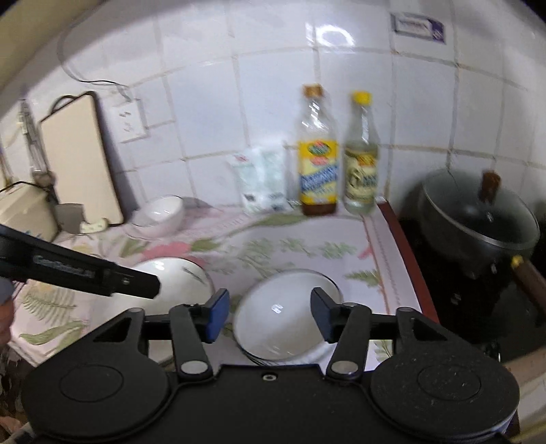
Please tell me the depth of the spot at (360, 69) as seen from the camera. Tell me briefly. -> The distance from the camera to the spot at (360, 69) is 382 mm.
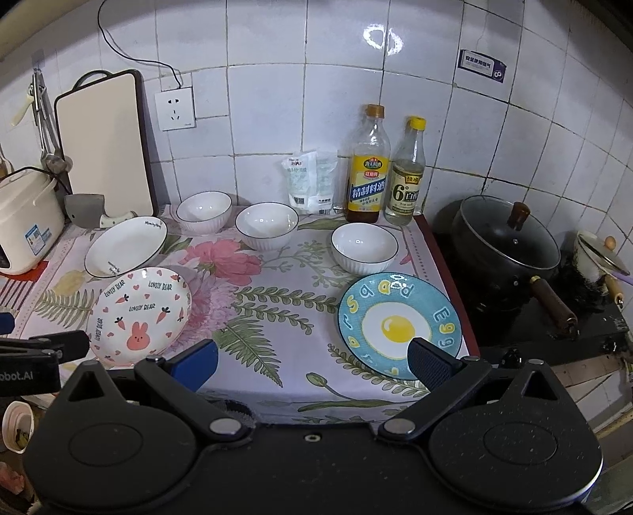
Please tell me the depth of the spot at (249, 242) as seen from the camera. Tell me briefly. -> The distance from the camera to the spot at (249, 242) is 529 mm.
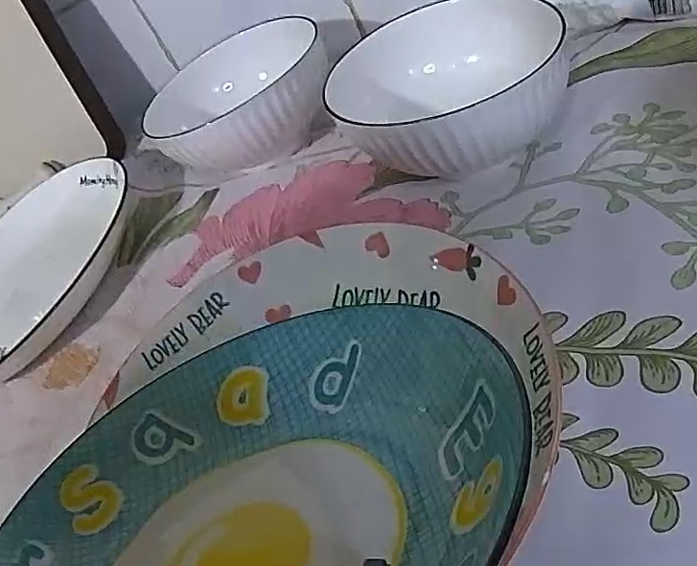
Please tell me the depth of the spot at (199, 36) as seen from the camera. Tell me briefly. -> The distance from the camera to the spot at (199, 36) is 522 mm.
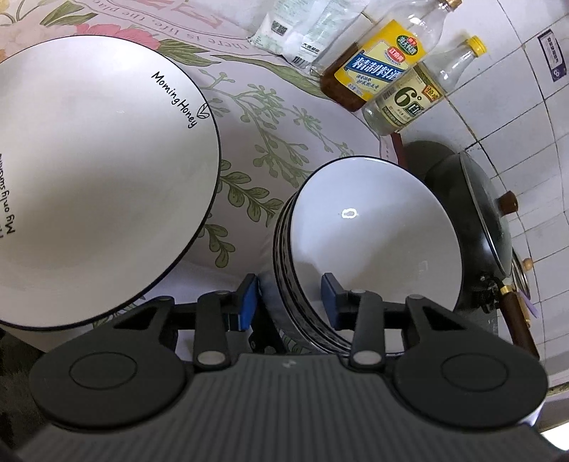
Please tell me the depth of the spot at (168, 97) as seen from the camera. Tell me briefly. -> The distance from the camera to the spot at (168, 97) is 166 mm.
